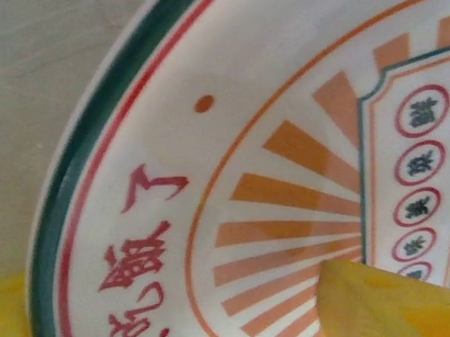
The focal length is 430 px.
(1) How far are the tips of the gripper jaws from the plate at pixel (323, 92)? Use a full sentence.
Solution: From the fingertips, the distance to the plate at pixel (323, 92) comes to 4.9 centimetres.
